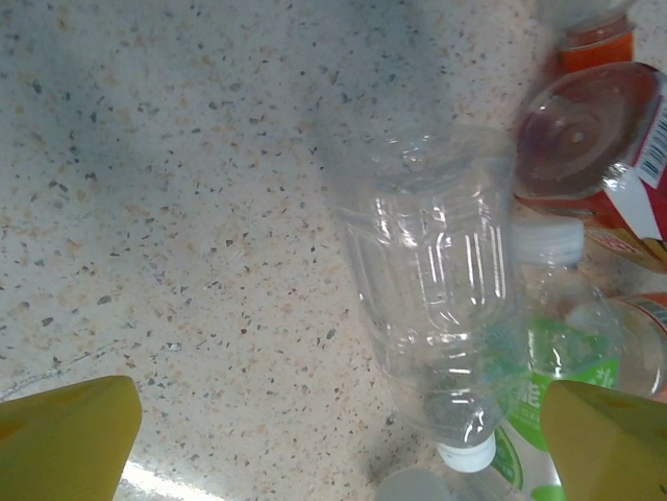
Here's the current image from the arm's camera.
Query: Compared with the spot now at the image centre, does the glossy red-labelled bottle near [615, 146] slip out of the picture later or earlier when the camera turns right?
Result: Later
Query: Suppose a fan blew on the glossy red-labelled bottle near [615, 146] from the side that faces away from the centre of the picture. Which way would it get pushed, right or left?
Result: Left
Query: Viewing this photo on a small screen that starts at the top and scrolls down, which of the green-labelled bottle near [552, 360] or the glossy red-labelled bottle near [615, 146] comes into view last?
Result: The green-labelled bottle
Query: If you stood behind the camera looking the way it points, which hand would be on the side of the green-labelled bottle near [552, 360]: right or left?
Result: Right
Query: In a NumPy image array indexed as img[row, col] with row 0 at the top, is the row index of the green-labelled bottle near [552, 360] larger than that of the glossy red-labelled bottle near [615, 146]?
Result: Yes
